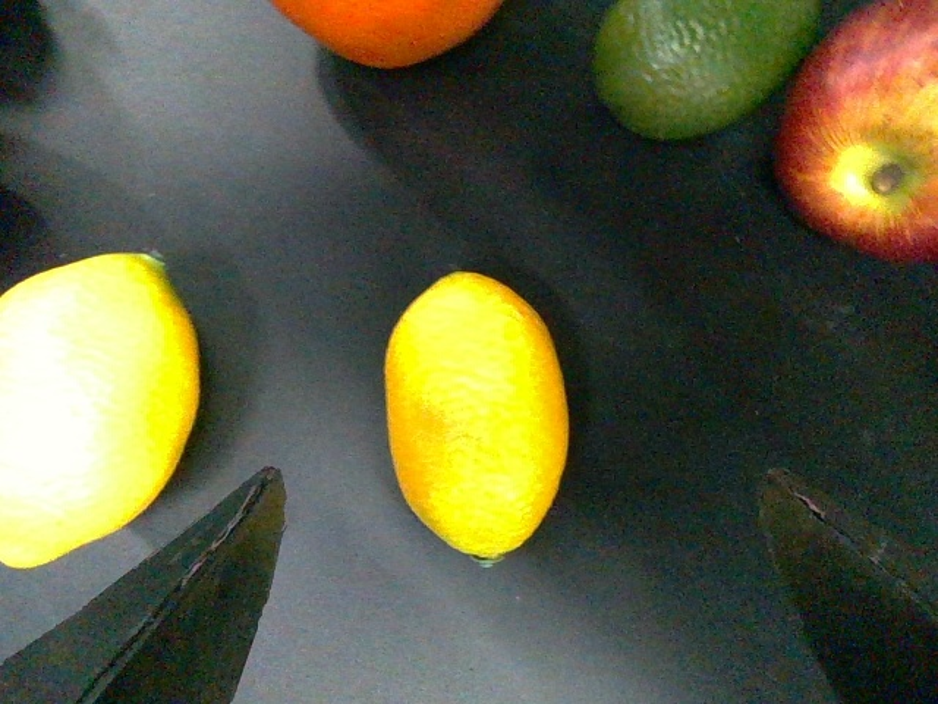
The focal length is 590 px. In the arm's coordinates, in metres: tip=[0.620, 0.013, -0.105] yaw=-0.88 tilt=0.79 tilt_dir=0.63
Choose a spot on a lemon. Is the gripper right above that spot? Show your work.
Lemon: at (478, 415)
Spot straight below the gripper: (483, 498)
Offset right in the image ≈ -0.002 m
Offset up in the image ≈ 0.021 m
Image right, in the arm's axes = (cos(yaw), sin(yaw)) = (cos(-0.88), sin(-0.88)) = (0.637, -0.771)
Image up, in the arm's axes = (-sin(yaw), cos(yaw)) = (0.771, 0.637)
Move = offset right * image right + offset up * image up = -0.002 * (0.637, -0.771) + 0.021 * (0.771, 0.637) = (0.015, 0.015) m
Goal = tip + move = (0.620, 0.013) + (0.015, 0.015) = (0.635, 0.028) m
Distance to move = sqrt(0.015^2 + 0.015^2) = 0.021 m
Lined up (within 0.02 m)? 0.021 >= 0.02, so no
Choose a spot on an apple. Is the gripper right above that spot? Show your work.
Apple: at (865, 131)
Spot straight below the gripper: (483, 498)
Offset right in the image ≈ 0.102 m
Offset up in the image ≈ 0.100 m
Image right, in the arm's axes = (cos(yaw), sin(yaw)) = (cos(-0.88), sin(-0.88)) = (0.637, -0.771)
Image up, in the arm's axes = (-sin(yaw), cos(yaw)) = (0.771, 0.637)
Move = offset right * image right + offset up * image up = 0.102 * (0.637, -0.771) + 0.100 * (0.771, 0.637) = (0.142, -0.015) m
Goal = tip + move = (0.620, 0.013) + (0.142, -0.015) = (0.762, -0.002) m
Distance to move = sqrt(0.142^2 + (-0.015)^2) = 0.143 m
Lined up (within 0.02 m)? 0.143 >= 0.02, so no
